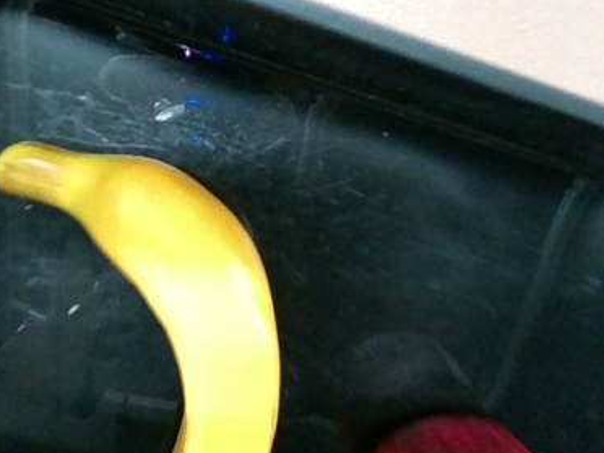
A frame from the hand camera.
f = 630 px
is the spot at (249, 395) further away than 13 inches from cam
no
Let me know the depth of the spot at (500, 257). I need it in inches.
roughly 9.3 inches
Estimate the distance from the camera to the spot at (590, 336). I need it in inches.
roughly 9.8 inches
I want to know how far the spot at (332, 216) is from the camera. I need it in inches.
roughly 8.8 inches
